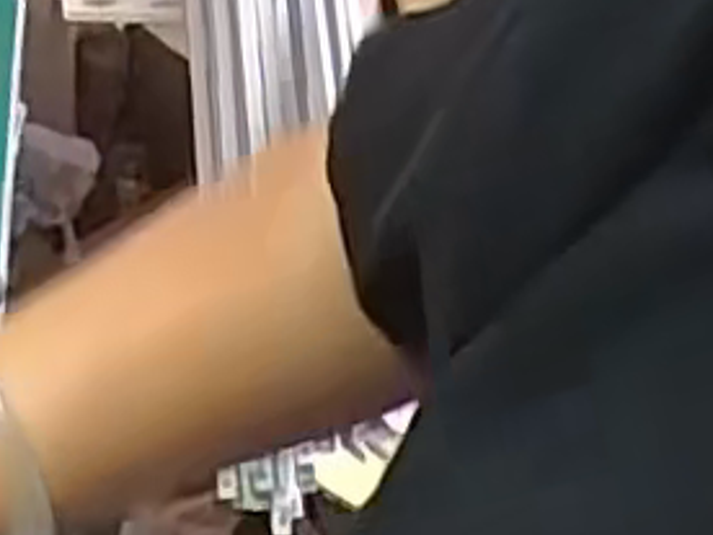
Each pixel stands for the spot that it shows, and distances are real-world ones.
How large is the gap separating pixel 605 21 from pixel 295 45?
0.733 meters

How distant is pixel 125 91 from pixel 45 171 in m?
0.222

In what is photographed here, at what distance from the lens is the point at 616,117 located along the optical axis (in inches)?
12.68

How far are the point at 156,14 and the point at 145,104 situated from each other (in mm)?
433

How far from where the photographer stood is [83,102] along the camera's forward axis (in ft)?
4.610

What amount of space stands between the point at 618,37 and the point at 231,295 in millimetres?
192

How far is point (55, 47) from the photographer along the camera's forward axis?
117.4 centimetres

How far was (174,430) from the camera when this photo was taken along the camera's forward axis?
19.51 inches

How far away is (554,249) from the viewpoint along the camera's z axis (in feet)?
1.095

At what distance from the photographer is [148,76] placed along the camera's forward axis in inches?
55.50

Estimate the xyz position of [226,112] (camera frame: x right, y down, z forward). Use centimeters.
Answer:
(-8.8, -10.5, 106.0)

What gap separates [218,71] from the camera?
40.90 inches

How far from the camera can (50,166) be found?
47.89 inches

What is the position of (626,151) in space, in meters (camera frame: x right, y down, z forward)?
(0.053, -0.023, 0.319)

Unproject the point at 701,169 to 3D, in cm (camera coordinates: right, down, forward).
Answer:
(6.4, -1.9, 30.2)

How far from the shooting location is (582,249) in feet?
1.075
